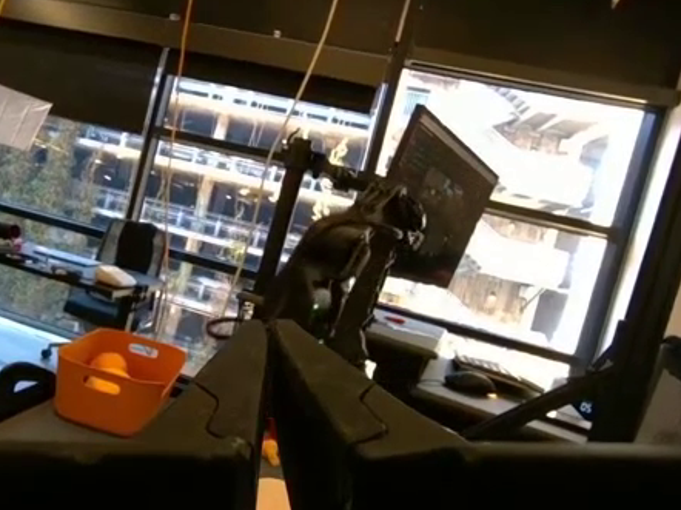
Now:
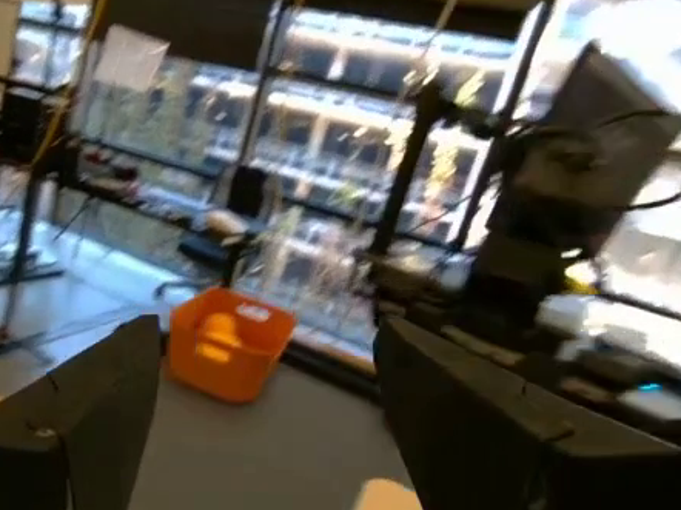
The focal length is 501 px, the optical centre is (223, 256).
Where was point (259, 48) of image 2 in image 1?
[146, 112]
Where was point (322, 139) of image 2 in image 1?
[208, 199]
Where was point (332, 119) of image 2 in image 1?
[216, 180]
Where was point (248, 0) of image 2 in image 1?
[132, 66]
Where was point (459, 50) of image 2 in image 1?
[328, 119]
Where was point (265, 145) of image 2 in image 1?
[153, 205]
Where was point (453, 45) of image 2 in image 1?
[322, 115]
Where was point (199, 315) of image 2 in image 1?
[89, 353]
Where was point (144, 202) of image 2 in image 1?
[28, 258]
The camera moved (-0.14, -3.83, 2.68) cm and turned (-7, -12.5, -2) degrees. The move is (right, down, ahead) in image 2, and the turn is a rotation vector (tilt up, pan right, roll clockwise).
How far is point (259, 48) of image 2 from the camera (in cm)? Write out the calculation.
Match in image 1: (146, 112)
Lens distortion: small
With the camera's turn undone = (146, 112) rotated by (7, 12.5, 2) degrees = (261, 44)
Shift in y = 44 - 48 = -4 px, too small to triangulate
Depth by eye ≈ 322.1 cm
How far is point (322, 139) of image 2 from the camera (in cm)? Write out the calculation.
Match in image 1: (208, 199)
Lens distortion: small
With the camera's turn undone = (208, 199) rotated by (7, 12.5, 2) degrees = (323, 135)
Shift in y = 135 - 139 = -4 px, too small to triangulate
Depth by eye ≈ 318.4 cm
